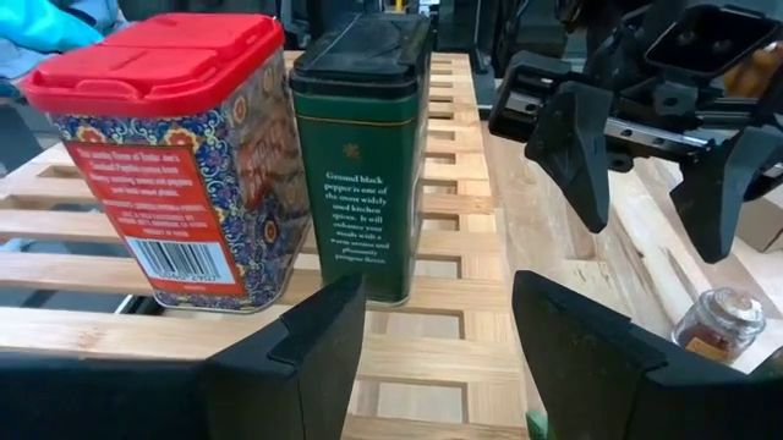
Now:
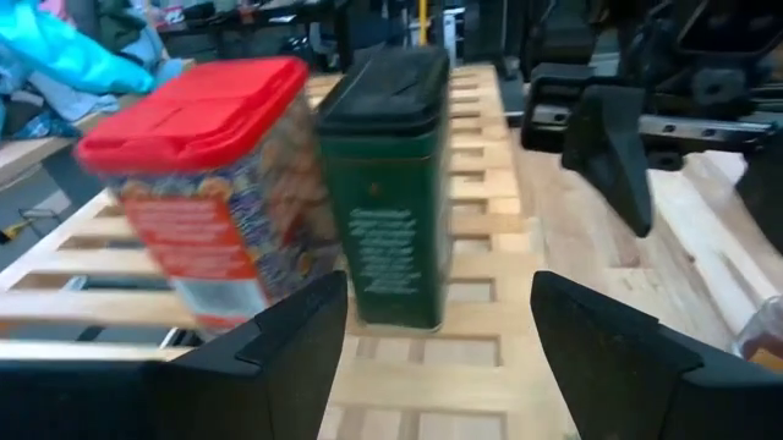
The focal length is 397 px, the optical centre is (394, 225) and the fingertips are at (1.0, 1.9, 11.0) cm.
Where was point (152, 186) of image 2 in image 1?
[109, 132]
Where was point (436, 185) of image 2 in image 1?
[412, 153]
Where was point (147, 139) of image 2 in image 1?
[106, 80]
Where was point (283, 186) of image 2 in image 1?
[251, 149]
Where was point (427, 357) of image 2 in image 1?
[392, 329]
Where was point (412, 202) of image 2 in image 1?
[387, 168]
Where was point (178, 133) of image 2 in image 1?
[141, 77]
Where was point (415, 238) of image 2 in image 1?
[387, 208]
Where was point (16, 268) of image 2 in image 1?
out of view
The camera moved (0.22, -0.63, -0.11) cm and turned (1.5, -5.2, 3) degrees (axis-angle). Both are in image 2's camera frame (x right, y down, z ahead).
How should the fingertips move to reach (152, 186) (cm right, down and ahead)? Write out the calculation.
Match in image 1: (109, 132)
Lens distortion: small
Corrected for the turn = (109, 132) rotated by (-1.5, 5.2, -3) degrees = (158, 161)
Shift in y = 161 - 186 = -25 px
Pixels from centre = 161 - 225 = -64 px
Depth = (focal length * move down - pixels from centre * move ahead) / shift = (397 * (-0.63) - (-64) * (-0.11)) / (-25) = (-250.11 - 7.04) / (-25) = -257.15 / (-25) = 10.3 cm
Right of the camera = (x - centre x) * depth / focal length = (152 - 394) * 10.3 / 397 = -6.3 cm
Down from the camera = (y - centre y) * depth / focal length = (186 - 225) * 10.3 / 397 = -1.0 cm
From the fingertips = (right, down, depth) - fingertips = (-6.3, -1.0, 10.3) - (1.0, 1.9, 11.0) = (-7.3, -2.9, -0.7) cm
Would the fingertips close on that exact spot? no
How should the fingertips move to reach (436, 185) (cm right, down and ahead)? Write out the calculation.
Match in image 1: (412, 153)
Lens distortion: small
Corrected for the turn = (412, 153) rotated by (-1.5, 5.2, -3) degrees = (445, 161)
Shift in y = 161 - 185 = -24 px
Pixels from centre = 161 - 225 = -64 px
Depth = (focal length * move down - pixels from centre * move ahead) / shift = (397 * (-0.63) - (-64) * (-0.11)) / (-24) = (-250.11 - 7.04) / (-24) = -257.15 / (-24) = 10.7 cm
Right of the camera = (x - centre x) * depth / focal length = (436 - 394) * 10.7 / 397 = 1.1 cm
Down from the camera = (y - centre y) * depth / focal length = (185 - 225) * 10.7 / 397 = -1.1 cm
From the fingertips = (right, down, depth) - fingertips = (1.1, -1.1, 10.7) - (1.0, 1.9, 11.0) = (0.1, -3.0, -0.3) cm
Would the fingertips close on that exact spot? no
